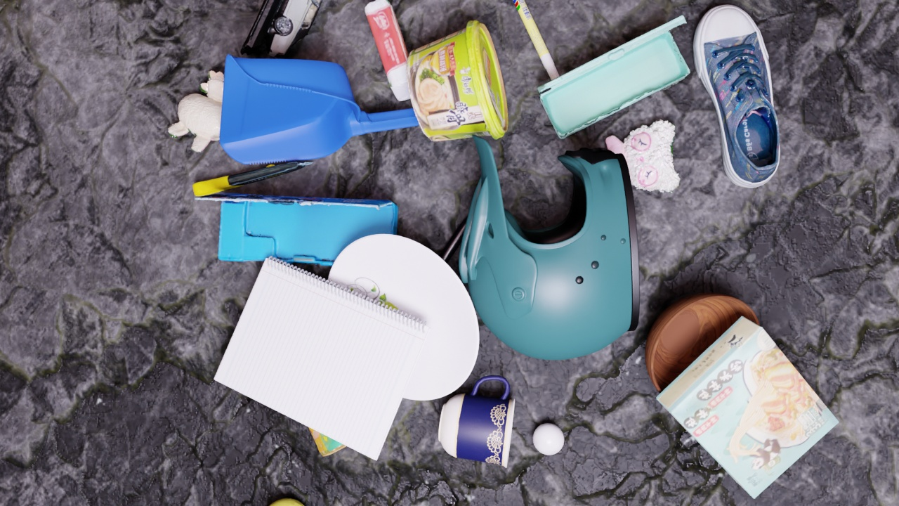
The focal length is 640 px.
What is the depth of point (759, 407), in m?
0.76
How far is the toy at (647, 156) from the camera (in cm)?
83.5
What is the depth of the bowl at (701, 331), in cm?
80.2
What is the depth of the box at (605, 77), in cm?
81.2
